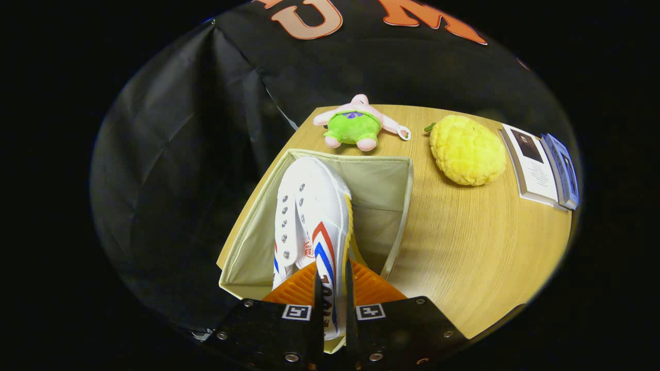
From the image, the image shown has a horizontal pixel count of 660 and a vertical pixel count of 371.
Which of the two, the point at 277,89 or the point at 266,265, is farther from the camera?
the point at 277,89

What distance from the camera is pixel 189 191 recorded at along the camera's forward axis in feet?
1.96

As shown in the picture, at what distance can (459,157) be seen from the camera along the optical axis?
238 mm

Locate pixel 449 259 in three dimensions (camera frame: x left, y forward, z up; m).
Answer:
(-0.211, 0.235, -0.141)

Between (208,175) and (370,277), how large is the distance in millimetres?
896

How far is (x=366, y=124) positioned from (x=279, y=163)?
0.787ft

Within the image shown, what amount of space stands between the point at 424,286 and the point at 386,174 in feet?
0.80

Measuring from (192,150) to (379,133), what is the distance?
81.6 centimetres

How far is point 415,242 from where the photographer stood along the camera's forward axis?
0.28 meters

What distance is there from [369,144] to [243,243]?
1.139 feet

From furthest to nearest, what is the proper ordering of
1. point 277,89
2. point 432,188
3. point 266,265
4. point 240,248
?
point 277,89
point 432,188
point 266,265
point 240,248

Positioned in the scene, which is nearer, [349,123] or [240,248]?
[240,248]

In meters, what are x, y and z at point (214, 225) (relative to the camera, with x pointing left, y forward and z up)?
(0.654, 0.742, -0.210)

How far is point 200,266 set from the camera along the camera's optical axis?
0.64 metres

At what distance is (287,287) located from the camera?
3.61 inches

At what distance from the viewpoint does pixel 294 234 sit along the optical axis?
146 mm

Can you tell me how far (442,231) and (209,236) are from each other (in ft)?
3.31

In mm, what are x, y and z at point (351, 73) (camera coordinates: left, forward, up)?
(-76, 561, 593)

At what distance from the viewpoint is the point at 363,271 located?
0.11 meters

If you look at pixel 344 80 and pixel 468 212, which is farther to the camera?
pixel 344 80

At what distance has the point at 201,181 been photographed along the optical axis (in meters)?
0.65

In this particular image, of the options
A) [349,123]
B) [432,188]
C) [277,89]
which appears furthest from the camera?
[277,89]

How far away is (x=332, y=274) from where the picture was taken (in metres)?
0.11
